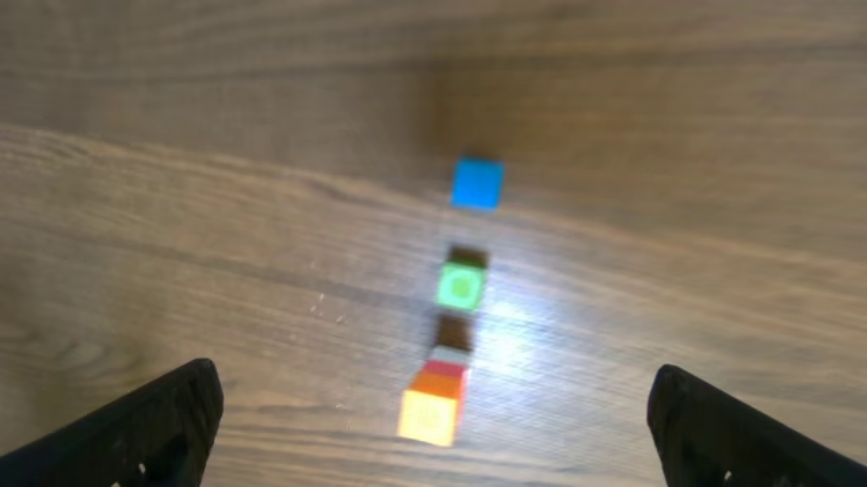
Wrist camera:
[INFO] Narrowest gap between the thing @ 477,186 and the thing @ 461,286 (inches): 1.3
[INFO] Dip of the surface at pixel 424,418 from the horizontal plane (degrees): 5
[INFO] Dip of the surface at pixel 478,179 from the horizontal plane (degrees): 2
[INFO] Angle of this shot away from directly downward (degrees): 12
